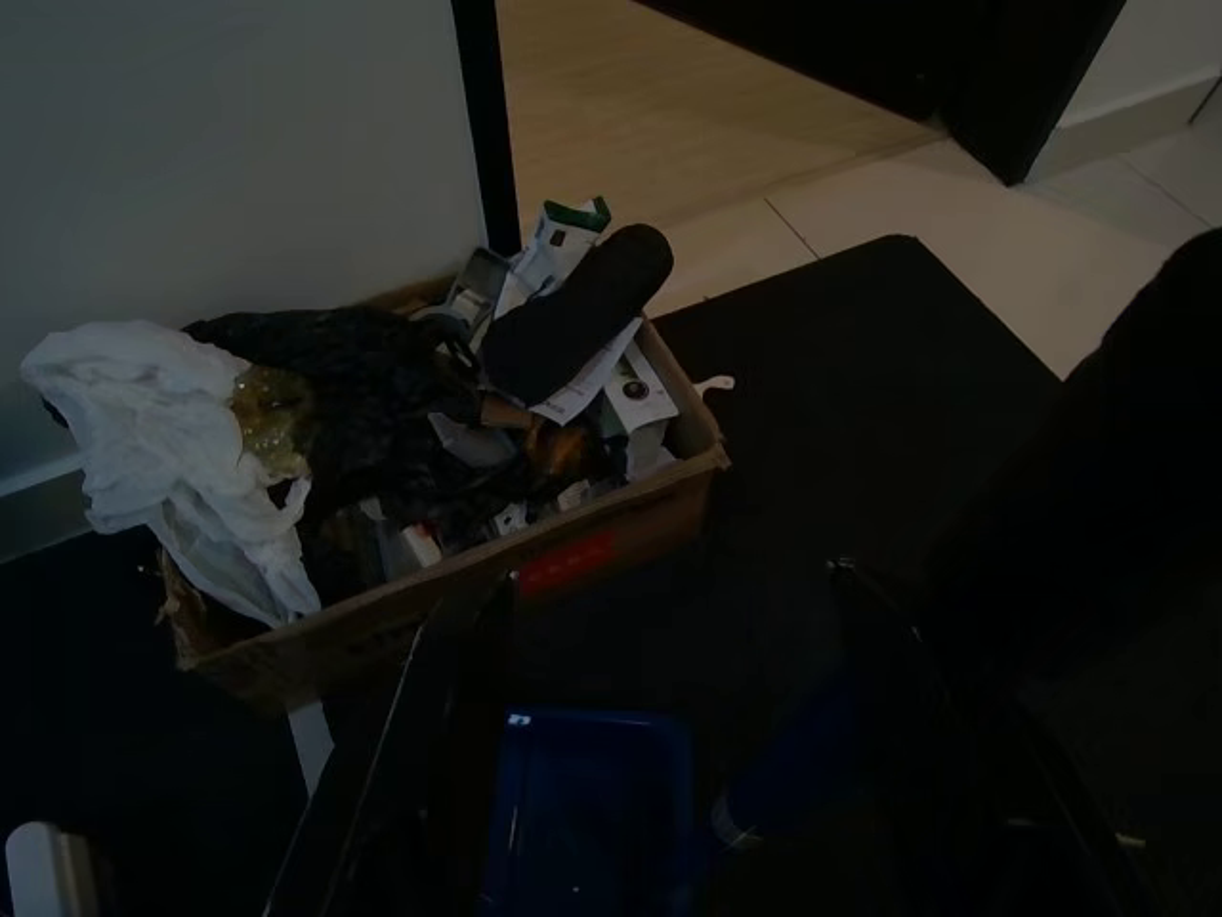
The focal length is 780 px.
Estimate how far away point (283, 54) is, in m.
0.514
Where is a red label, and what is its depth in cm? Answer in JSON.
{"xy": [571, 560], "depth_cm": 66.8}
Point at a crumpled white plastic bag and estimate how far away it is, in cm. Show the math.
Pixel: (161, 449)
Endpoints: (119, 323), (256, 619)
Size in pixels = √((256 − 119)² + (619 − 323)²) = 326 px
Physical size ≈ 23.9 cm
Depth = focal length × physical size / size in pixels = 780 × 23.9 / 326 = 57.2 cm
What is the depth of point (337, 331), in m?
0.632
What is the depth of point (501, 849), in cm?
60.9
